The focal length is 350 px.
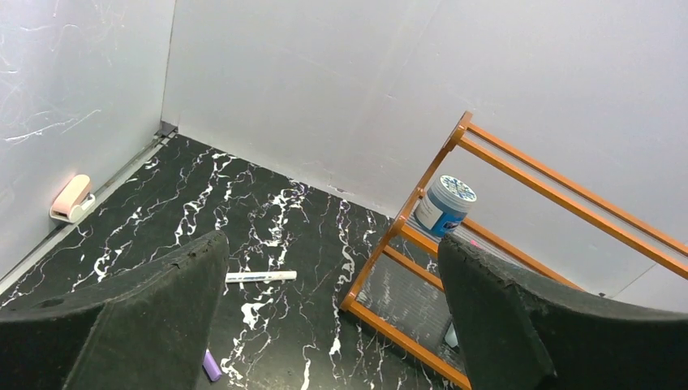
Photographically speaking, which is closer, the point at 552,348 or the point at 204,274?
the point at 552,348

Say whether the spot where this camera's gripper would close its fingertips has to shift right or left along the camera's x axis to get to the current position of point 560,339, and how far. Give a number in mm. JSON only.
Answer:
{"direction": "right", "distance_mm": 46}

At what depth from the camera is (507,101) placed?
0.667m

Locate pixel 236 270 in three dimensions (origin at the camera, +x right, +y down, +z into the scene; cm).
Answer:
(-14.8, 10.6, 51.3)

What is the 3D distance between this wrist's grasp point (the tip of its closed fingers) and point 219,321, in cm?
35.7

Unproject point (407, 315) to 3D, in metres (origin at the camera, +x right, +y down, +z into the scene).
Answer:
(0.116, 0.194, 0.580)

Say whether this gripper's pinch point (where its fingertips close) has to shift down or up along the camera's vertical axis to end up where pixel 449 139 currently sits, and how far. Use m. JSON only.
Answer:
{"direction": "up", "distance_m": 0.093}

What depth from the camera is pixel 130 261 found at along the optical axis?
457 mm

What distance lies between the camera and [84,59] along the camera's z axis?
42.0 cm

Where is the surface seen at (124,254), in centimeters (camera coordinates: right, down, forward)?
(-28.3, 7.5, 46.1)

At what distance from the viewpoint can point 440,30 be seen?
1.993 feet

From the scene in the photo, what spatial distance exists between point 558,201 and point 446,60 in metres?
0.344

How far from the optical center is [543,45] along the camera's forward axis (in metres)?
0.610

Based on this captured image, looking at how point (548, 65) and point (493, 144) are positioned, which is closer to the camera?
point (493, 144)

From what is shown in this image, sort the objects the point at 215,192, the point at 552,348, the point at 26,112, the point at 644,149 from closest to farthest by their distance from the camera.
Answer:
the point at 552,348
the point at 26,112
the point at 215,192
the point at 644,149

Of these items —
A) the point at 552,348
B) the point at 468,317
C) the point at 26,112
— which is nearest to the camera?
the point at 552,348

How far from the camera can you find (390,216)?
800 mm

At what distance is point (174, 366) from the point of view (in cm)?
10.3

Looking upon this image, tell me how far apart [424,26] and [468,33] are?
78 mm

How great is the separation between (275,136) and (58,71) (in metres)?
0.391

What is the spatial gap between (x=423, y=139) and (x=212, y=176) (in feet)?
1.378

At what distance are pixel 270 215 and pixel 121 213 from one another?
233mm

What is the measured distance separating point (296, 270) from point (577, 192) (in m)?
0.420

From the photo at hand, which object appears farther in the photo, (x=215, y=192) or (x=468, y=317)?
(x=215, y=192)

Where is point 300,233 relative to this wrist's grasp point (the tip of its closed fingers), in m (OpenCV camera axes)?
(-0.064, 0.045, 0.482)

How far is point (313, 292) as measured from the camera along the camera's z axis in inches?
21.28

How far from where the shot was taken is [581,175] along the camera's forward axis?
739 mm
